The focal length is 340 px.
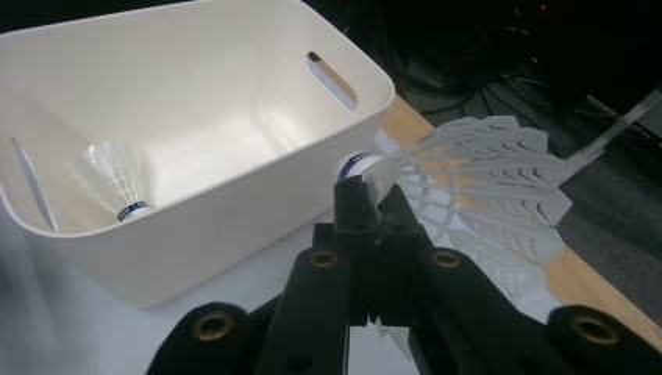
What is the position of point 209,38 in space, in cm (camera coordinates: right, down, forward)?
(-11.5, -14.2, 32.3)

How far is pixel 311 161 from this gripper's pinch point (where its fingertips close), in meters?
0.131

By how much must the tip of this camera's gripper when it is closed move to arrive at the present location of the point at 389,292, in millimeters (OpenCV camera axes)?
(5, 18, -35)

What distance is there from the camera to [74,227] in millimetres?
239

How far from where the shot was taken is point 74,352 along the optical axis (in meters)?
0.254

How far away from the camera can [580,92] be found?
1366 mm

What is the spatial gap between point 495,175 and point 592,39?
163.6cm

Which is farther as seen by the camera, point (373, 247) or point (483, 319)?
point (373, 247)

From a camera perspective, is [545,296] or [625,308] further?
[625,308]

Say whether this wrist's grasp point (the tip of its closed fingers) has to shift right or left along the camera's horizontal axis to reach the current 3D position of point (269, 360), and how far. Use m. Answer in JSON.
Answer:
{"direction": "left", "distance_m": 0.017}

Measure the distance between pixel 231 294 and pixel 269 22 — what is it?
26.7 cm

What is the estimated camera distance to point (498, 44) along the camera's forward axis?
148.8 centimetres

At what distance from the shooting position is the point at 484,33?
4.140ft

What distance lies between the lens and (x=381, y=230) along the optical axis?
0.081 metres

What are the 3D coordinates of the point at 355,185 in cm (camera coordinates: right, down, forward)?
(0.8, -0.1, 11.3)

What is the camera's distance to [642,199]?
1.420 metres

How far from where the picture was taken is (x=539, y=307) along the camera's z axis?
34.4 cm

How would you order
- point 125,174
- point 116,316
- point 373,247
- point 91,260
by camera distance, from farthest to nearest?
1. point 125,174
2. point 116,316
3. point 91,260
4. point 373,247

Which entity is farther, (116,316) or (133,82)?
(133,82)

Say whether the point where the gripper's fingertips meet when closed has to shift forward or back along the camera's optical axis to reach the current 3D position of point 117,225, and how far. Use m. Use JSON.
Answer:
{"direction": "forward", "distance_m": 0.053}

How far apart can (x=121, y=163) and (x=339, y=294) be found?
1.001 feet

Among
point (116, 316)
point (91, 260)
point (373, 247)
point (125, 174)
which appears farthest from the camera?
point (125, 174)

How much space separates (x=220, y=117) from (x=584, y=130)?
1.847 meters

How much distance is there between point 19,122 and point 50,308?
145 mm

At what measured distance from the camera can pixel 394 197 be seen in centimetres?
10.3

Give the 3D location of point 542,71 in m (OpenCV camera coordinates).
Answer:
(1.136, -0.619, 1.804)
